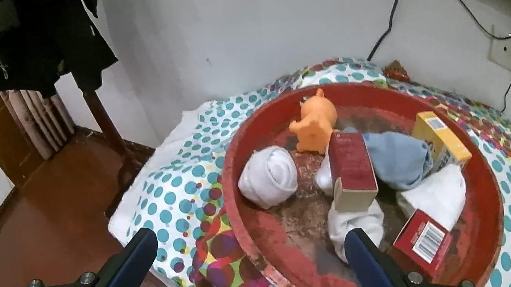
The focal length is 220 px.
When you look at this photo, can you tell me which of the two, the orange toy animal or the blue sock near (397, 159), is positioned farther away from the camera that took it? the orange toy animal
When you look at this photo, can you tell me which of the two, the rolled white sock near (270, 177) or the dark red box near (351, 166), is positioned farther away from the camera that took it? the rolled white sock
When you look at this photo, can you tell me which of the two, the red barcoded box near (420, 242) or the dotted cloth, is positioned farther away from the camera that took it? the dotted cloth
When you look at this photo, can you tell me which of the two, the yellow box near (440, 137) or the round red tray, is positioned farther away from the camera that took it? the yellow box
